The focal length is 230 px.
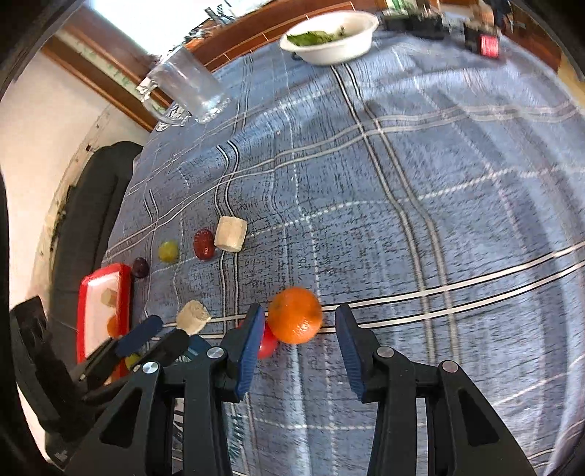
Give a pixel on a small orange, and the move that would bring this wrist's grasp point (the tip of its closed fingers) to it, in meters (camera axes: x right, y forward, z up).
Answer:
(295,315), offset (-0.003, -0.004, 0.000)

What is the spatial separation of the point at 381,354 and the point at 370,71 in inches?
10.65

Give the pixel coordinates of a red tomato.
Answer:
[267, 342]

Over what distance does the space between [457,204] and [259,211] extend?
6.23 inches

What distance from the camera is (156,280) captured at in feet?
0.789

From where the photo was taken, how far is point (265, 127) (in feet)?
0.730

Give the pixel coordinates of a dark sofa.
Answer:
(91, 205)

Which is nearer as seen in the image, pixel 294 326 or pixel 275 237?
pixel 294 326

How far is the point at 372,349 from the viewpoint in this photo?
8.0 cm

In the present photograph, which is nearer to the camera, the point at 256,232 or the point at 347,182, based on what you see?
the point at 347,182

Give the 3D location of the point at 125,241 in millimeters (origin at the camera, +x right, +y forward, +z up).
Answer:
(-294, 300, 17)

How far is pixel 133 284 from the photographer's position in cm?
27.0

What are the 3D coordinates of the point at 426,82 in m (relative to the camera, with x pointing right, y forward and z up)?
(0.141, 0.164, 0.187)

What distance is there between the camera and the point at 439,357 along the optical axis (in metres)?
0.107

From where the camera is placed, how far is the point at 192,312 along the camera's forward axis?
17.2 cm

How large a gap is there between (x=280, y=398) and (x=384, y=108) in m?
0.268

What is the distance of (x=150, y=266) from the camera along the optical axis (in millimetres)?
257

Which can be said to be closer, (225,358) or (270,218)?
(225,358)

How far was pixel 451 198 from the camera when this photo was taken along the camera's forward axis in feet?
0.425

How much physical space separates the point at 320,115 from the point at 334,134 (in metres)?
0.039
